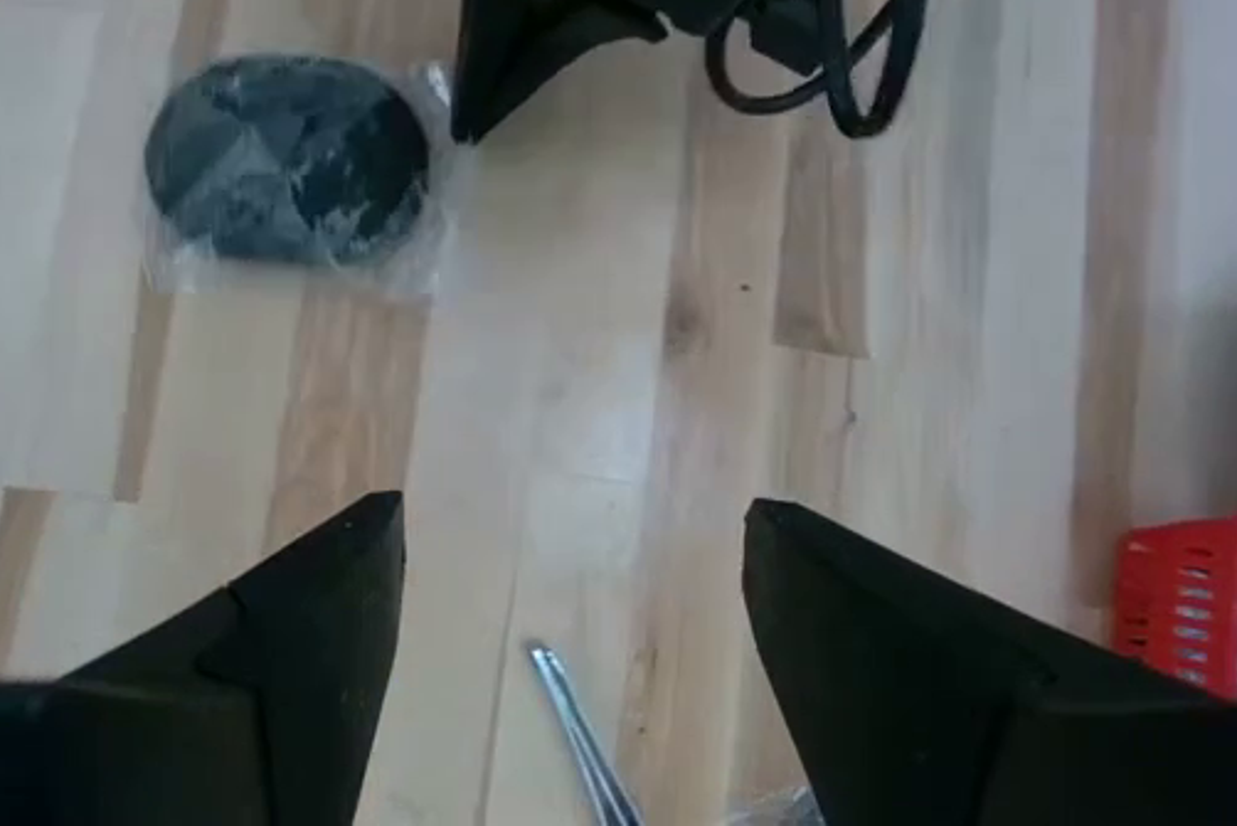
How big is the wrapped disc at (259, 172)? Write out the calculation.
Physical size ≈ 11.2 cm
Opposite edges: (143, 166), (460, 184)
Apparent size = √((460 − 143)² + (184 − 166)²) = 318 px
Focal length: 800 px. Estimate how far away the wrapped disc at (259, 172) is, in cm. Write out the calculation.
Distance from the camera = focal length × physical size / apparent size = 800 × 11.2 / 318 = 28.2 cm
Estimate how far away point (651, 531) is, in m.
0.29
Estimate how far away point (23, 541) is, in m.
0.27
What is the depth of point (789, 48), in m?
0.25
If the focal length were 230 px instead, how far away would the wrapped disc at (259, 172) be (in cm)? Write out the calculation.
Distance from the camera = focal length × physical size / apparent size = 230 × 11.2 / 318 = 8.1 cm
